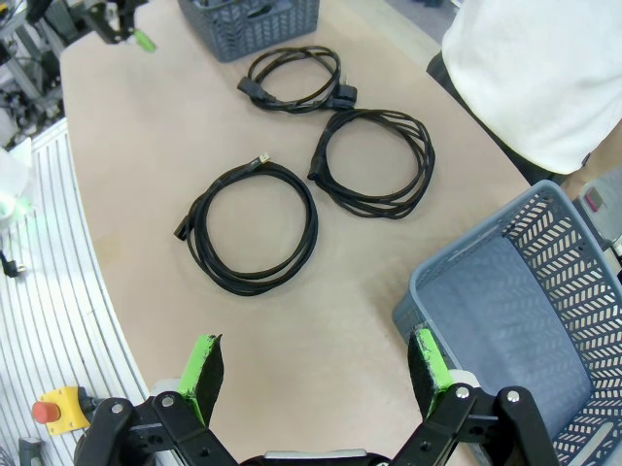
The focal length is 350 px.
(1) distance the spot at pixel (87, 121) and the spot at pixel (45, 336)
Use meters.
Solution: Looks like 0.404 meters.
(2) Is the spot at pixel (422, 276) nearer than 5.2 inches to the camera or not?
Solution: no
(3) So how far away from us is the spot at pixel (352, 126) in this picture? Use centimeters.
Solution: About 49.7 centimeters.
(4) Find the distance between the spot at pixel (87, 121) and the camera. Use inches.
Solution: It's 20.2 inches away.
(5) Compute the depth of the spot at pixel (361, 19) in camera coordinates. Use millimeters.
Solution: It's 604 millimeters away.
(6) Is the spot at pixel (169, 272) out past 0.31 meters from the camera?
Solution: yes
